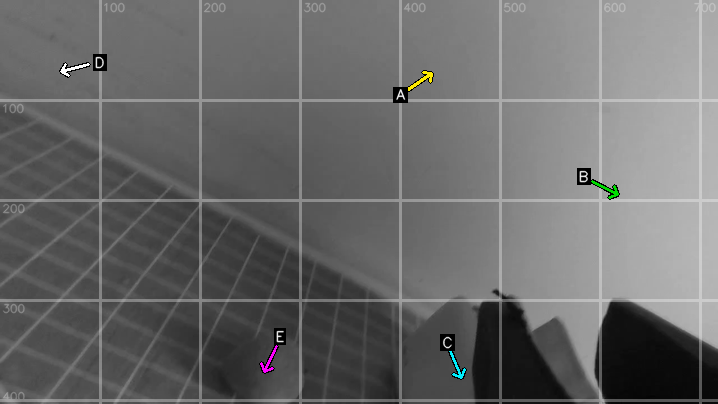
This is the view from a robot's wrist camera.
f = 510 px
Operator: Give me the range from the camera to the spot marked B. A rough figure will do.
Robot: about 674 mm
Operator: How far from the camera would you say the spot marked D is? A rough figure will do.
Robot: about 674 mm
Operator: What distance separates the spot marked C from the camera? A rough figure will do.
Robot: about 508 mm
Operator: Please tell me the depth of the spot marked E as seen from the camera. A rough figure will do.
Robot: about 482 mm
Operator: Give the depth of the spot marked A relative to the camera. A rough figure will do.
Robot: about 622 mm
